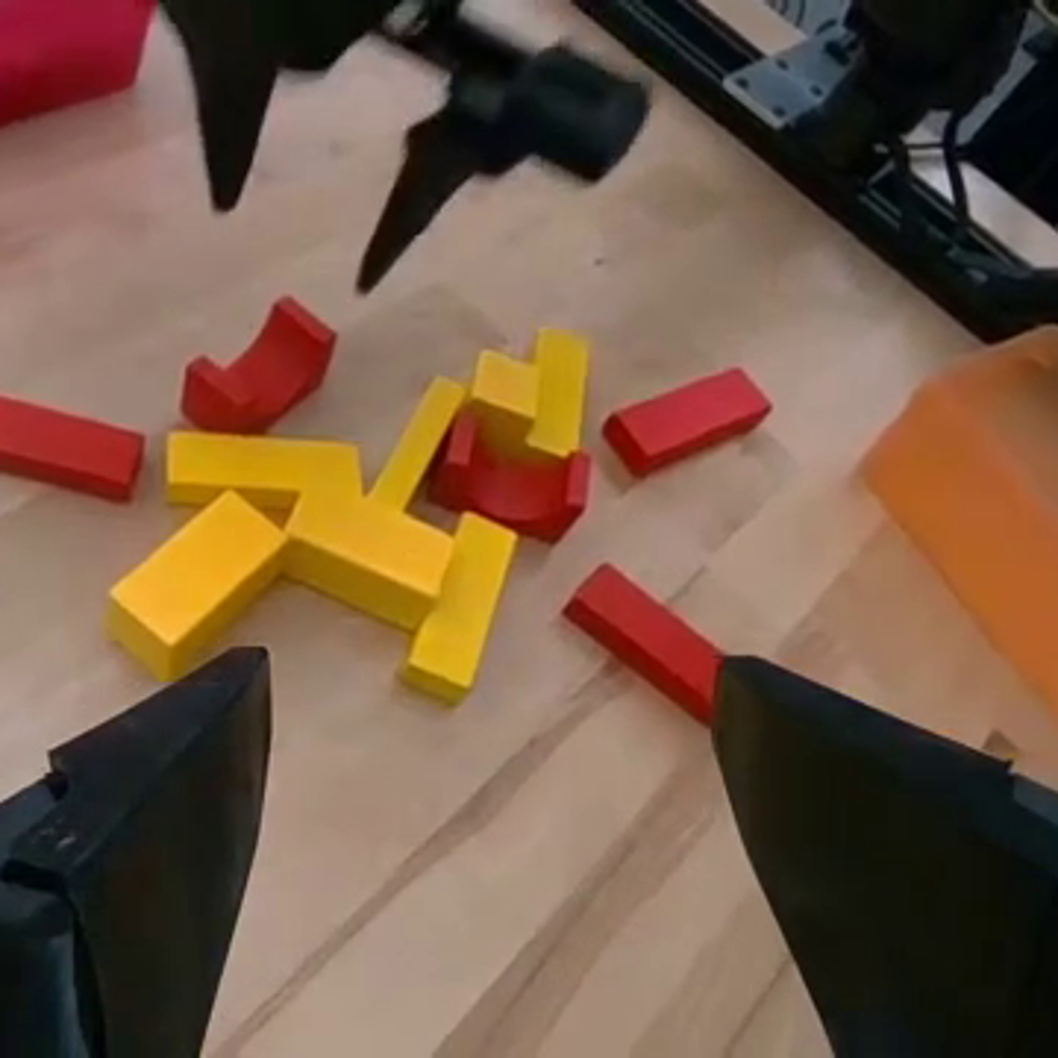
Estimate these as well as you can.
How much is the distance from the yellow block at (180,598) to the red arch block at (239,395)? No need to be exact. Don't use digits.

Four inches.

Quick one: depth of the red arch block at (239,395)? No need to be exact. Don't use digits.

Fifteen inches.

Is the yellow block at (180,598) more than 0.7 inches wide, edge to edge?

Yes.

